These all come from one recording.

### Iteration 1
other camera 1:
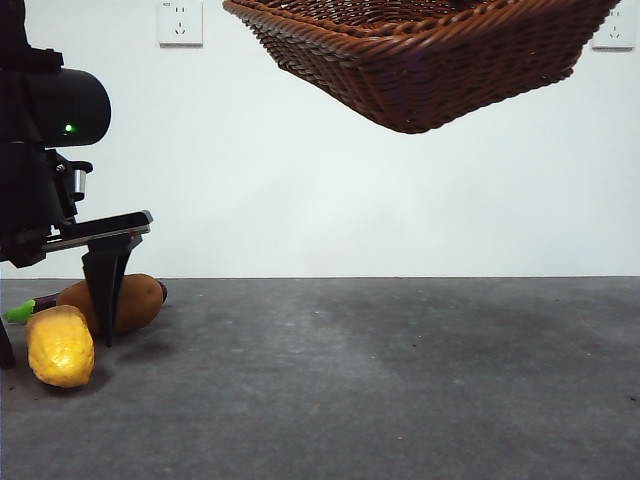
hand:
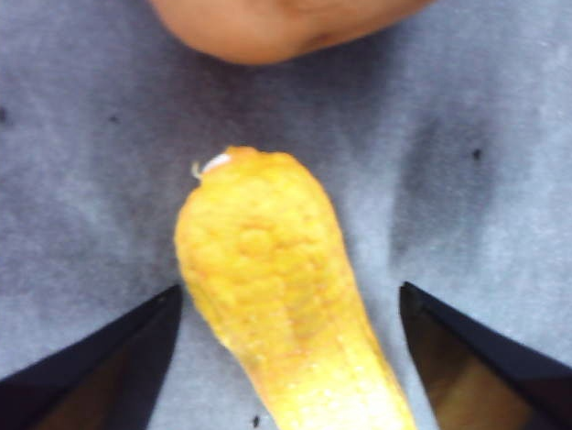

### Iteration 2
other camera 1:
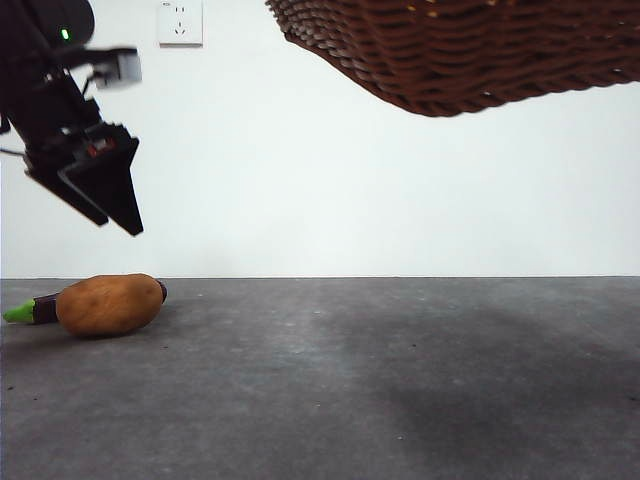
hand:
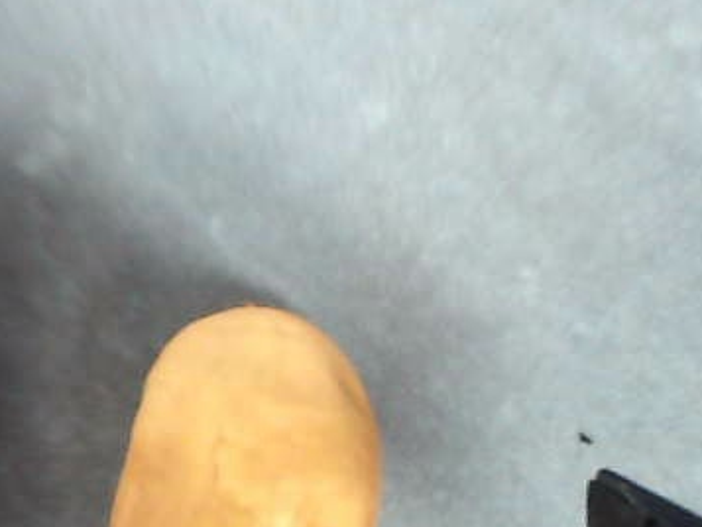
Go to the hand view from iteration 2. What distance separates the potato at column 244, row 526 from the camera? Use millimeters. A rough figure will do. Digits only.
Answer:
177
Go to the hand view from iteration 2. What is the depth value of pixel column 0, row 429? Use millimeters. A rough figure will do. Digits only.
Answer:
241
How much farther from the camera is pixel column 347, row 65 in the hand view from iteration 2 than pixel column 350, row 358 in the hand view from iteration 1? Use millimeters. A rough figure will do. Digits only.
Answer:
158
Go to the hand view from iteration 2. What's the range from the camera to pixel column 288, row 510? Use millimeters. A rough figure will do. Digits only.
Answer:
181
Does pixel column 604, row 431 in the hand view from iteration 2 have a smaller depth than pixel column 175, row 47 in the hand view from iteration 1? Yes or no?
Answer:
no
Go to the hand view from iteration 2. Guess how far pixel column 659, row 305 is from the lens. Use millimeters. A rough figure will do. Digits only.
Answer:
244
